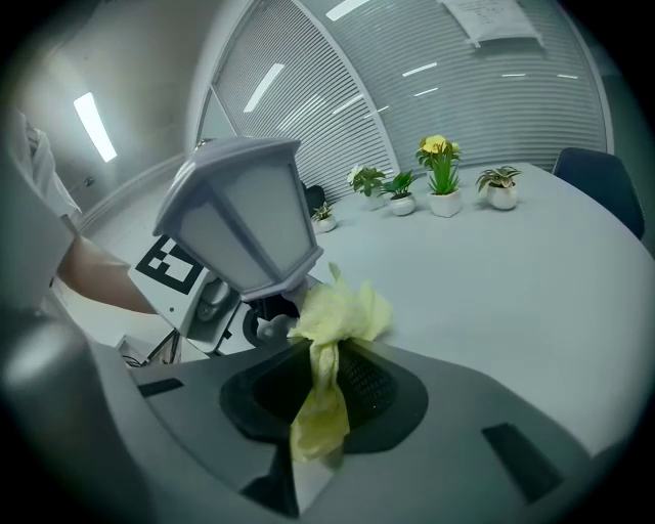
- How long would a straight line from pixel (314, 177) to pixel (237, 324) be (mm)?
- Around 1050 millimetres.
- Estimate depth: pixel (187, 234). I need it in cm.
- It's roughly 6.2 centimetres from the lens.
